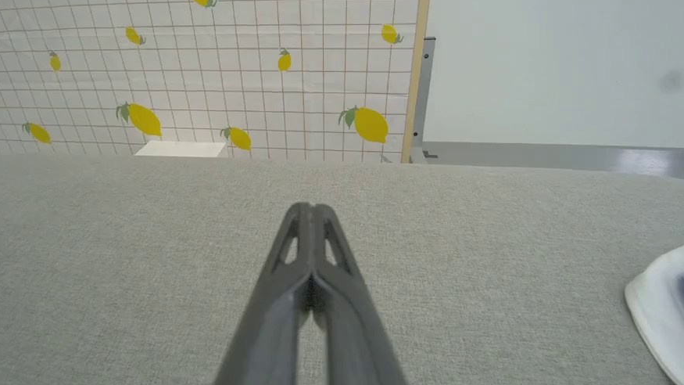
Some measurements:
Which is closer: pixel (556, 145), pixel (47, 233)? pixel (47, 233)
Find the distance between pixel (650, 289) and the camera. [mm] 279
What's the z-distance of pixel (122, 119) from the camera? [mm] 974
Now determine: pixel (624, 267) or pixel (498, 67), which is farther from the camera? pixel (498, 67)
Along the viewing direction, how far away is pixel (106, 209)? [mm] 354
